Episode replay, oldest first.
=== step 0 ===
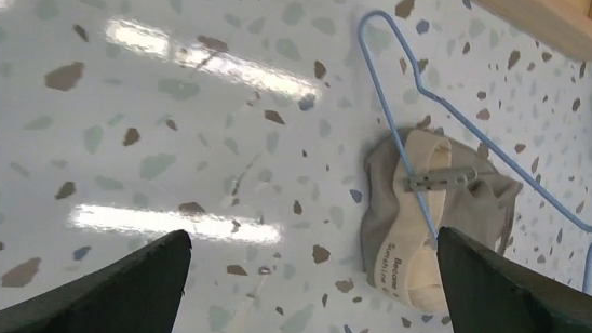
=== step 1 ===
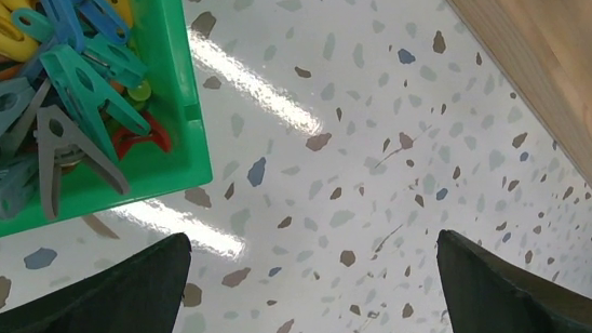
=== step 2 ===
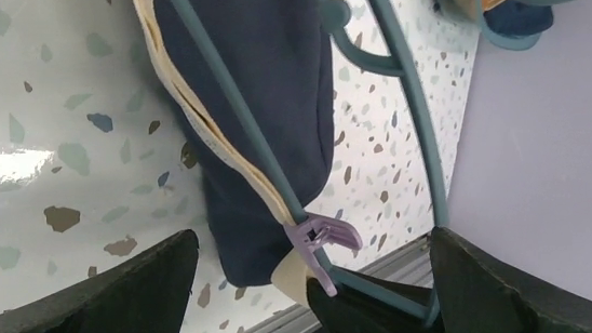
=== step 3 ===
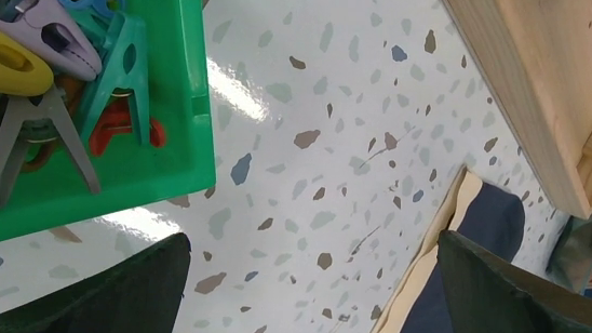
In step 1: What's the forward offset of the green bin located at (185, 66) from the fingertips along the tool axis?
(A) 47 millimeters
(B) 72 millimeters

(B)

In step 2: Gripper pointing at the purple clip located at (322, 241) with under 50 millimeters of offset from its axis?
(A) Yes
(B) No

(B)

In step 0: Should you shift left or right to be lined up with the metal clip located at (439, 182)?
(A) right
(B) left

(A)

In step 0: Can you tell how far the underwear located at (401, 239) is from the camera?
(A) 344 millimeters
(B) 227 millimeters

(A)

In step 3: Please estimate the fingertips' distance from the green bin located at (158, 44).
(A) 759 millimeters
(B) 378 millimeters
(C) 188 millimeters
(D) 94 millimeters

(D)

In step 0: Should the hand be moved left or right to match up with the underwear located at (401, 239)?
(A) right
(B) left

(A)

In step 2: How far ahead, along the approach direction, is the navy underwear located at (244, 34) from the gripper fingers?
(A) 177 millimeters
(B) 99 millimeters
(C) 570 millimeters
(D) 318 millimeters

(A)

